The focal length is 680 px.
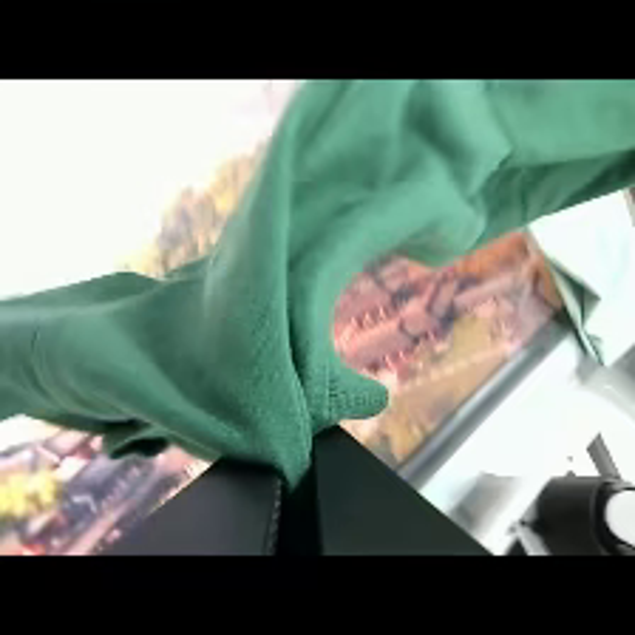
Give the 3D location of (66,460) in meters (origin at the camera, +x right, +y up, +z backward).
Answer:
(-0.183, -0.106, -0.544)

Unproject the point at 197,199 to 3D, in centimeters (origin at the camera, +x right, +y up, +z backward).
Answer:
(-8.9, 11.6, -61.5)

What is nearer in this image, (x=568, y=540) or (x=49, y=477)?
(x=49, y=477)

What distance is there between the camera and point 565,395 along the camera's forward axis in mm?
895

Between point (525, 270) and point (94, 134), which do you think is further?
point (525, 270)

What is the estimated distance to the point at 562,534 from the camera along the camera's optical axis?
75.2cm

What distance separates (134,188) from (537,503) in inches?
22.19

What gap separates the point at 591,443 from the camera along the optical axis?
2.924 feet

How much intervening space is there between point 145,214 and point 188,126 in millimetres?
96

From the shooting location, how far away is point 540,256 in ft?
2.997

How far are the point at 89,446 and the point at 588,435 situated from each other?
25.09 inches

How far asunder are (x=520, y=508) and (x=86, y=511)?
0.481 m

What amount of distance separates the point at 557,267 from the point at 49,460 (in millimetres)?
693

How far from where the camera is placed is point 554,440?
86.4 centimetres

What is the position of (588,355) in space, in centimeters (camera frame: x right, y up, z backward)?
(40.3, -3.8, -93.7)

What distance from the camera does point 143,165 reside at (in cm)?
58.3

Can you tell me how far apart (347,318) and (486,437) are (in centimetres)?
23.2

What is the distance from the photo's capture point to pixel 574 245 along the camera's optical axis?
0.913 m

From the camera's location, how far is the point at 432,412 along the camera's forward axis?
0.755 metres

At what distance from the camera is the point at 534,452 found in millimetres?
837

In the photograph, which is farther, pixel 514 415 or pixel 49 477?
pixel 514 415
